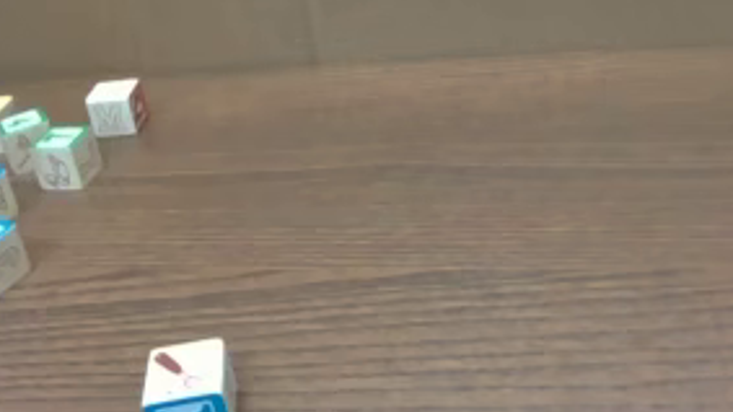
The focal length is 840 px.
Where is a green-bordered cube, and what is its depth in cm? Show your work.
Pixel: (63, 154)
Edges: (34, 156), (99, 156)
Span in the image = 99 - 34 = 65 px
True span ≈ 3.9 cm
Distance from the camera = focal length · true span / span in the image = 840 · 3.9 / 65 = 50.4 cm
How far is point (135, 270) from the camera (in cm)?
43.9
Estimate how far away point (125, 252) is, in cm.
45.6
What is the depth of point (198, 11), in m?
0.655
